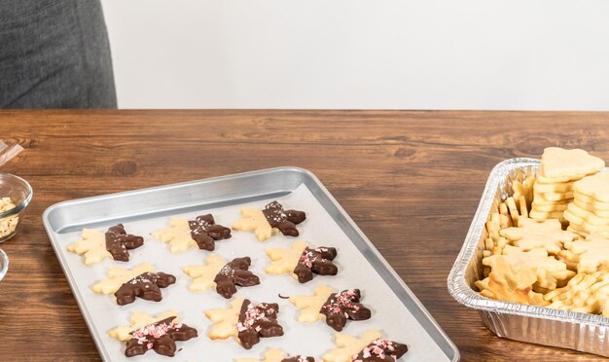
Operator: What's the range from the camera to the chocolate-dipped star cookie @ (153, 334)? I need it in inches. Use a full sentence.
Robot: In this image, the depth of the chocolate-dipped star cookie @ (153, 334) is roughly 51.4 in.
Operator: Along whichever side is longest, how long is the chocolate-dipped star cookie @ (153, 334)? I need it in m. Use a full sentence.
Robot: At full length, the chocolate-dipped star cookie @ (153, 334) measures close to 0.082 m.
